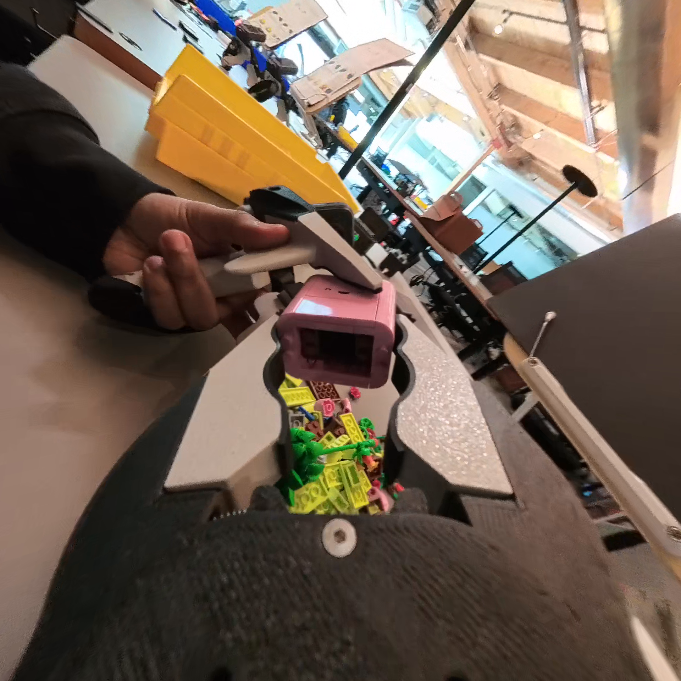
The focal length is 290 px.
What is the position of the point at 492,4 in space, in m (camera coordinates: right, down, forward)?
(2.224, -4.911, 4.171)

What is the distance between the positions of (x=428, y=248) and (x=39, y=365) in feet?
8.249

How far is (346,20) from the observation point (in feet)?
14.630

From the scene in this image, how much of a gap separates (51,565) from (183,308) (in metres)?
0.125

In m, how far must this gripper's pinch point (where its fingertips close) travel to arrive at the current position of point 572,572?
0.123

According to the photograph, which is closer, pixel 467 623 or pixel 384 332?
pixel 467 623

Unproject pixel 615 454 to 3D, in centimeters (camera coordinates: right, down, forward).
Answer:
(27.6, 11.5, 28.7)

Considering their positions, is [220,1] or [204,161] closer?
[204,161]

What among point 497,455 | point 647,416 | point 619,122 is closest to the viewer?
point 497,455

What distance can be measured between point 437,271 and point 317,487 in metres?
2.074

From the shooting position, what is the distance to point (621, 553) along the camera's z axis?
1545 mm

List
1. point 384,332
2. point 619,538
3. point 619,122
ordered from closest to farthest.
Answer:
1. point 384,332
2. point 619,538
3. point 619,122

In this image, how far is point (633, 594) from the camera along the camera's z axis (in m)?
2.286

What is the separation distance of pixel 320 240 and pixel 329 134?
4902mm

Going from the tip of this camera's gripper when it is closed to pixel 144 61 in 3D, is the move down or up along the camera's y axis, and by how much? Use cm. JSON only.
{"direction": "up", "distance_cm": 46.1}

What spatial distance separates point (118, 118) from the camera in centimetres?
36.4

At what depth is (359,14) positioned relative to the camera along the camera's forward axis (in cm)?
443.9

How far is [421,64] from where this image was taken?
1313mm

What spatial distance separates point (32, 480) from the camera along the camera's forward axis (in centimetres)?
12.5

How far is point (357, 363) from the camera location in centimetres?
12.5

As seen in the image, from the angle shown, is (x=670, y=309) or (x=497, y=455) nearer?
(x=497, y=455)

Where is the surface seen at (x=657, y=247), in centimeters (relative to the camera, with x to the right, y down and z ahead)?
(43.5, -12.8, 39.3)

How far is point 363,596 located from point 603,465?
0.376m

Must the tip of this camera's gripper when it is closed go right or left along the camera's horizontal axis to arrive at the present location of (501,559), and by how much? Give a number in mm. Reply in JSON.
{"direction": "right", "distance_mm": 27}

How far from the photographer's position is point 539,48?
429.7cm

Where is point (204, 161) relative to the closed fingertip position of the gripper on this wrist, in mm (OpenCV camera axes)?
(-176, -217, 218)

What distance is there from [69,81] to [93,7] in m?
0.310
